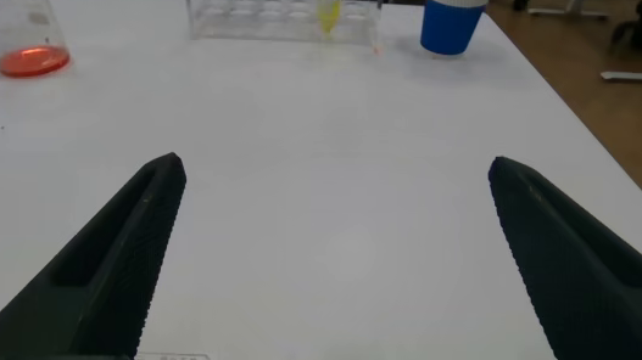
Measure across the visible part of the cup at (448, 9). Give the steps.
Physical span ≈ 6.5 cm
Opposite edges: (425, 7), (482, 14)
Span in the image = √((482 - 425)² + (14 - 7)²) = 57 px
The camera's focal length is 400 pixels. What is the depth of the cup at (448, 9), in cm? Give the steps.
Depth = focal length × physical span / span in the image = 400 × 6.5 / 57 = 45.6 cm
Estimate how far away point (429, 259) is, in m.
0.271
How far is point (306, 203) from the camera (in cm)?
30.5
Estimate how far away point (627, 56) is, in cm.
226.3
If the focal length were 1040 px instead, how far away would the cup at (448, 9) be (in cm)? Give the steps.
Depth = focal length × physical span / span in the image = 1040 × 6.5 / 57 = 118.6 cm
